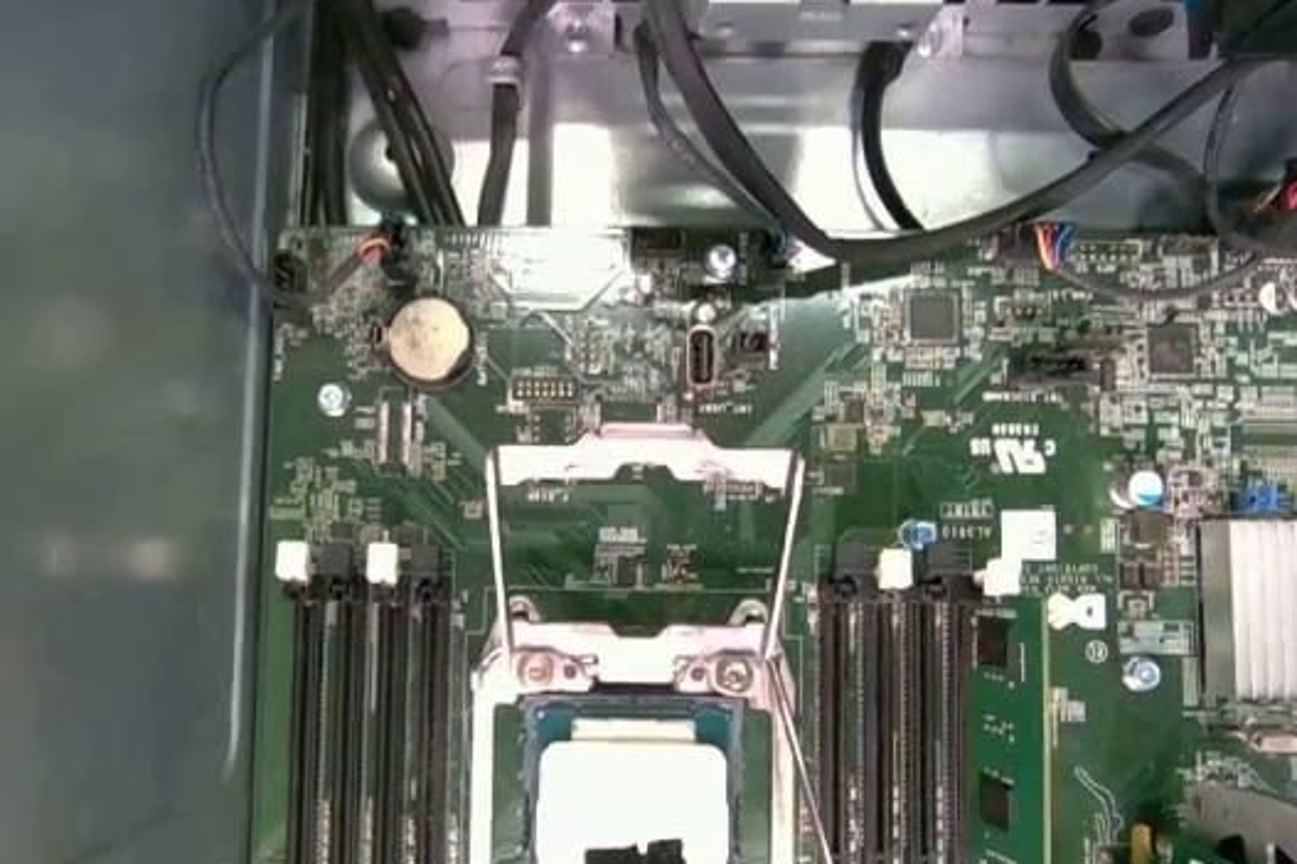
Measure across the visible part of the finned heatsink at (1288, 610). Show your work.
True size ≈ 4.1 cm
Opposite edges: (1288, 520), (1288, 700)
Size in pixels = 700 − 520 = 180 px
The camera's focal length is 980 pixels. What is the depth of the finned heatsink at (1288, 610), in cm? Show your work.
Distance from the camera = focal length × true size / size in pixels = 980 × 4.1 / 180 = 22.3 cm
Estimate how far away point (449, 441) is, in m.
0.238
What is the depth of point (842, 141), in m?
0.257
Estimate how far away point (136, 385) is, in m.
0.180
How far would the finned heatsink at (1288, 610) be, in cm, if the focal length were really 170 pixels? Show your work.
Distance from the camera = focal length × true size / size in pixels = 170 × 4.1 / 180 = 3.9 cm
